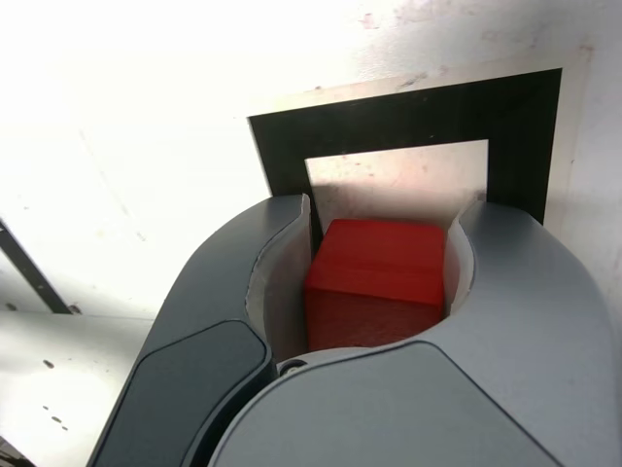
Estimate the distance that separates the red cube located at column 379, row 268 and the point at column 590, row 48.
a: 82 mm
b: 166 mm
a
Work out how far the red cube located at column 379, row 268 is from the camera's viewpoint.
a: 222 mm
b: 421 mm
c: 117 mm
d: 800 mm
c
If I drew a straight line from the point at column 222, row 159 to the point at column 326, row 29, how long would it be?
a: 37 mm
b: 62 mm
b
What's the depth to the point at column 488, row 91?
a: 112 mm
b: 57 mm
a
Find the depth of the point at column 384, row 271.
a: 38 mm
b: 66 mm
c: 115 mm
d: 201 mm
c
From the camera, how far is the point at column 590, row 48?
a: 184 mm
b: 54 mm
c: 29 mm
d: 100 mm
d
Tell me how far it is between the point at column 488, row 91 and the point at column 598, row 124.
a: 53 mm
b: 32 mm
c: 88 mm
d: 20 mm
b
